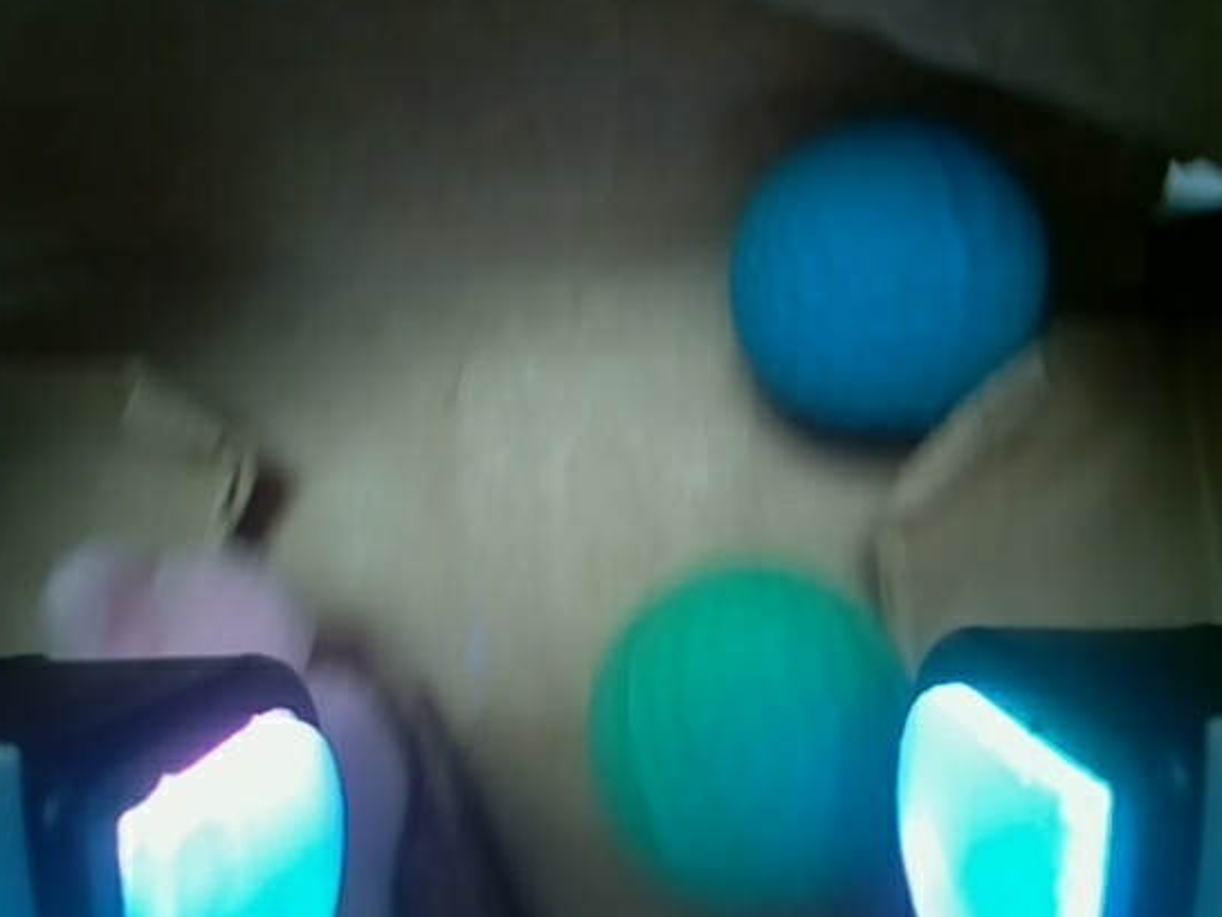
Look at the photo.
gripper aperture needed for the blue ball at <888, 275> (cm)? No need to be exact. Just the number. 4
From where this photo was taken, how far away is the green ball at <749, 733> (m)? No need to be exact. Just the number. 0.08
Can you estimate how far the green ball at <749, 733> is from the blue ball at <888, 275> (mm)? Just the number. 57
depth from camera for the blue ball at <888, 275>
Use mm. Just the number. 91
